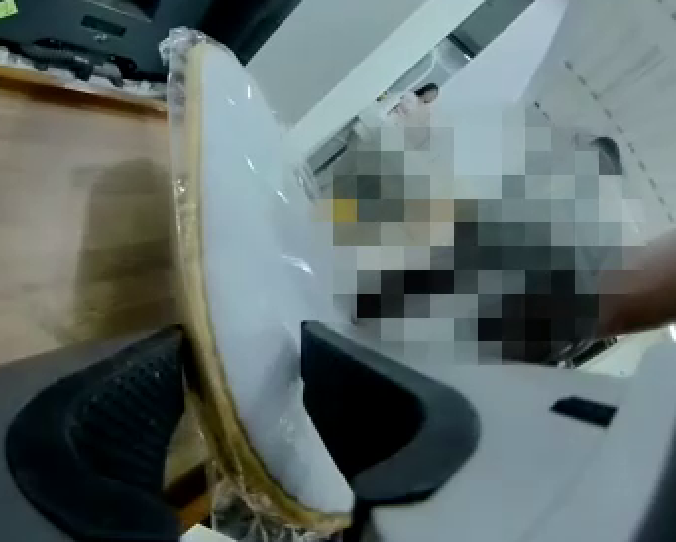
Question: How far is the slippers at pixel 238,261 from me, looking through this camera (inches)? Say it as you would aloud.
Answer: Four inches

Question: From where this photo was taken, how far away is the spot at 447,66 (inches)? Say it as you would aloud.
Answer: One hundred ninety-four inches

Question: What's the distance to the spot at 80,6 from the camera position (inches)? Say it as you would aloud.
Answer: Eleven inches

Question: In terms of distance to the camera, which is greater: the spot at 211,284 or the spot at 94,141?
Answer: The spot at 94,141

Question: Identify the one closer to the camera: the spot at 504,50 or the spot at 0,94.
Answer: The spot at 0,94

Question: what's the real distance the spot at 68,120 to the slippers at pixel 238,261
Give it in inches. Say it as you would aloud.
Answer: Seven inches

Question: What's the distance from my viewpoint to the spot at 68,120 (inches)? Say it as you would aloud.
Answer: Five inches

